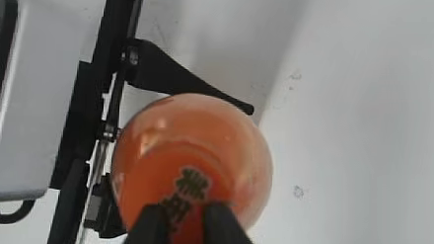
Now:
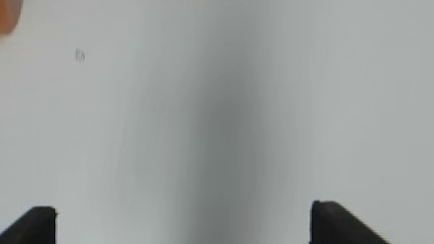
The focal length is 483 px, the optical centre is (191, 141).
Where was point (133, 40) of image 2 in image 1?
[357, 188]
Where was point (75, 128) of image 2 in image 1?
out of view
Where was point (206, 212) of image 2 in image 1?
out of view
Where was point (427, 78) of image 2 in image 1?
out of view
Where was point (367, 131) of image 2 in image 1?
out of view
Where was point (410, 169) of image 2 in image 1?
out of view
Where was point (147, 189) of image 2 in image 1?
out of view
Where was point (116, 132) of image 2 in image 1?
out of view
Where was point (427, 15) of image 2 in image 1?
out of view
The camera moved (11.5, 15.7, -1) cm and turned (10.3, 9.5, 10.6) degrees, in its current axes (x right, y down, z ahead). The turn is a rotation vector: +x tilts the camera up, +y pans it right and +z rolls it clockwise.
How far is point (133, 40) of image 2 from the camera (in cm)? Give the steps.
Same point in image 1: (357, 188)
Lens distortion: small
With the camera's turn undone = (357, 188) rotated by (-10.3, -9.5, -10.6) degrees = (289, 250)
Parallax in y = 250 - 40 = 210 px
Pixels from centre = 250 - 141 = 109 px
Depth = (focal length · move down - pixels from centre · move ahead) / parallax = (483 · 15.7 - 109 · (-1)) / 210 = (7583.1 - (-109)) / 210 = 7692.1 / 210 = 36.6 cm
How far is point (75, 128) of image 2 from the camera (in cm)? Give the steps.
Same point in image 1: out of view, so can't triangulate
Estimated depth ≈ 35.8 cm
